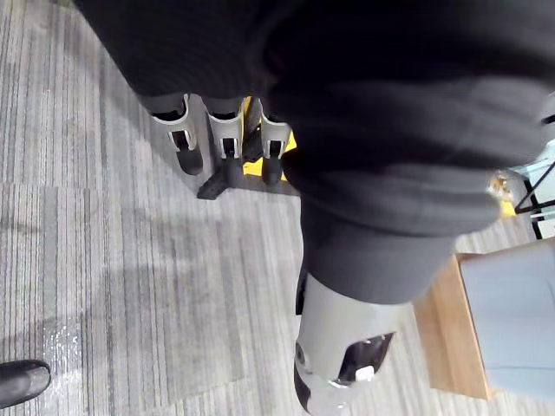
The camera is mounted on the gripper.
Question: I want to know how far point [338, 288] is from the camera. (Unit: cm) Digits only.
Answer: 7.1

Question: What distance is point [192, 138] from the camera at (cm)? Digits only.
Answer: 16.9

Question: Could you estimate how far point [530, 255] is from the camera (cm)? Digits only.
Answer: 88.9

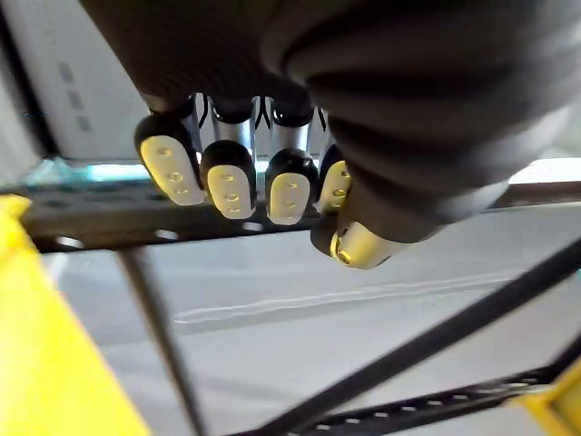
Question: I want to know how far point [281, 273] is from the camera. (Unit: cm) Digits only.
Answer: 20.4

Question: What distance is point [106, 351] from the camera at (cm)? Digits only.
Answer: 22.6

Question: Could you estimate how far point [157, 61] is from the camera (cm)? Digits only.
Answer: 6.4

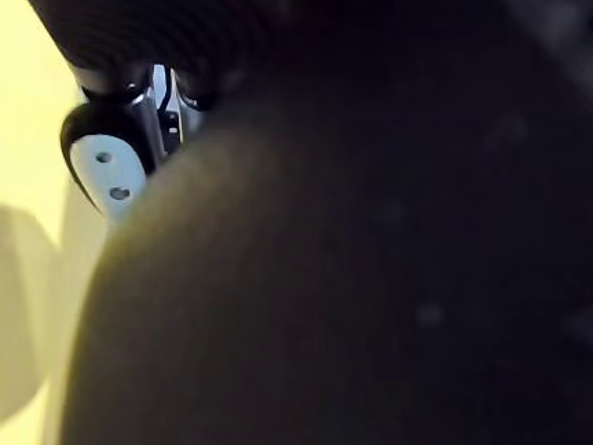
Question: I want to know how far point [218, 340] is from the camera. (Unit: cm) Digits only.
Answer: 5.6

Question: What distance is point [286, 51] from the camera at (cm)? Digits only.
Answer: 6.5

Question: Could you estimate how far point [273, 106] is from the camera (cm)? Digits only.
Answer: 6.5

